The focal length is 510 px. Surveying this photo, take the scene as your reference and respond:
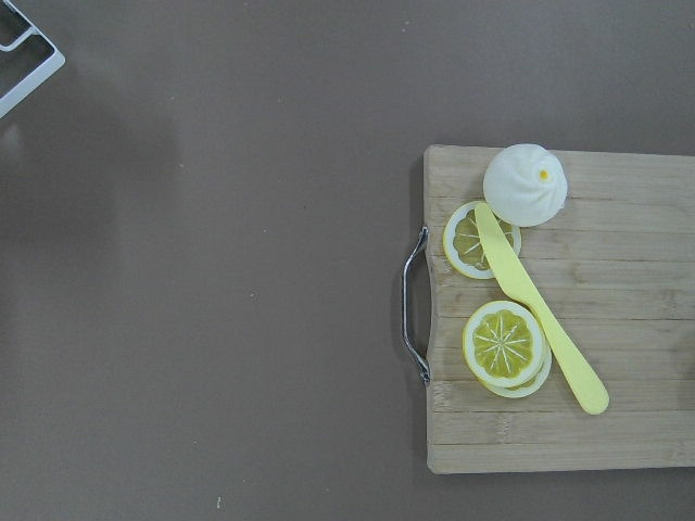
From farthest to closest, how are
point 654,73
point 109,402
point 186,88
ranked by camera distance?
point 654,73
point 186,88
point 109,402

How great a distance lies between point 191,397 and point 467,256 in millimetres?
221

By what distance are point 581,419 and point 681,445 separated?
0.266 ft

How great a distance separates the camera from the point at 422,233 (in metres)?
0.377

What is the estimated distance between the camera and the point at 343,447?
1.187ft

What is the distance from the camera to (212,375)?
359 mm

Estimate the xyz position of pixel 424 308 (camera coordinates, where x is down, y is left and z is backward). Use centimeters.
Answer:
(3.4, -5.7, -38.0)

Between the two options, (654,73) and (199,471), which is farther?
(654,73)

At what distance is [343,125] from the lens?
0.390 meters

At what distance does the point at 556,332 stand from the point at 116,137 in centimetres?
35.0

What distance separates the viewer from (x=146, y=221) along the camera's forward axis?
1.202ft

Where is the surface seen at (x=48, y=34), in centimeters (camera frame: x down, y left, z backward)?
(-17.1, 22.4, -37.5)

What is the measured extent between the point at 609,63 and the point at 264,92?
28.6 centimetres

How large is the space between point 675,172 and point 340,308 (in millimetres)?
287

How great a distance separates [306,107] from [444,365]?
219mm

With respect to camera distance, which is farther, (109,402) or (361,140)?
(361,140)

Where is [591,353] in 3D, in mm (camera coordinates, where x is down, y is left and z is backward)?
(66, -179, -372)

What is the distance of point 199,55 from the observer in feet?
1.260

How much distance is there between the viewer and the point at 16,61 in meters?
0.366

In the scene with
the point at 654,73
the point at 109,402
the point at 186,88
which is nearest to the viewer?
the point at 109,402

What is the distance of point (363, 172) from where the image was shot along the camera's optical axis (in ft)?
1.270

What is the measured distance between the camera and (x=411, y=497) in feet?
1.189

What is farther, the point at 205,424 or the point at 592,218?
the point at 592,218
